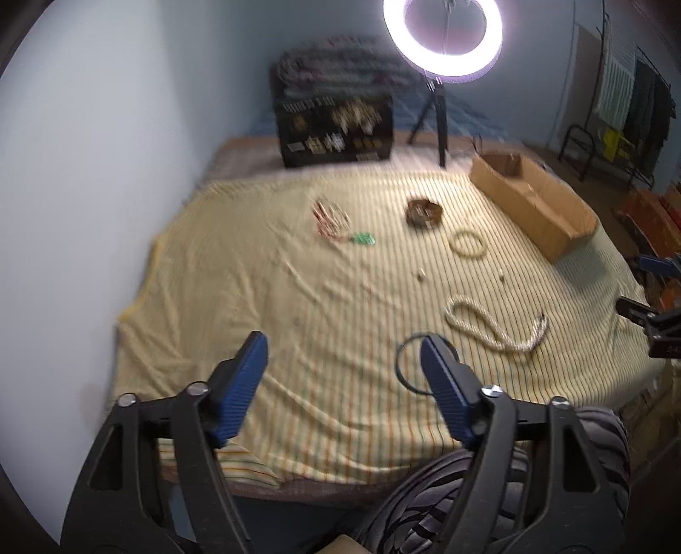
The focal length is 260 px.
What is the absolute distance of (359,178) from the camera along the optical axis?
49.4cm

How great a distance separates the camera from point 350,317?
0.30m

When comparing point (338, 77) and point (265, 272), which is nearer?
point (265, 272)

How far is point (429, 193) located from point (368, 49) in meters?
0.96

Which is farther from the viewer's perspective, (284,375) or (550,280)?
(550,280)

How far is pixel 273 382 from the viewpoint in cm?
24.1

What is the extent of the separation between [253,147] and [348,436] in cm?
66.2

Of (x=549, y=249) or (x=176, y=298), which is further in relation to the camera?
(x=549, y=249)

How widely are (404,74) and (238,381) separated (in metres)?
1.37

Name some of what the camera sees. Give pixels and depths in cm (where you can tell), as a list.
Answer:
- black jewelry display case (336, 124): 46.7 cm
- pale twisted rope necklace (489, 328)
- thin dark ring bangle (402, 362)
- ring light (442, 38)
- pale bangle (467, 243)

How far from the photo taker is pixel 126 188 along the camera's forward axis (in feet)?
0.99

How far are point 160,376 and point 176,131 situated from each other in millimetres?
467

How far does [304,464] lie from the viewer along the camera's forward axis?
0.19 metres

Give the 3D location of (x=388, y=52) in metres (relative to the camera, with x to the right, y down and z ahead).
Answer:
(0.221, -0.998, 0.890)

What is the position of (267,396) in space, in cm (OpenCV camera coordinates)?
(-7.3, 12.6, 23.1)

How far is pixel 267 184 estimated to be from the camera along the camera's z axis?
0.48 m

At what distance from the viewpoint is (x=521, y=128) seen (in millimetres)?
1554

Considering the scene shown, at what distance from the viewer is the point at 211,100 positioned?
20.69 inches
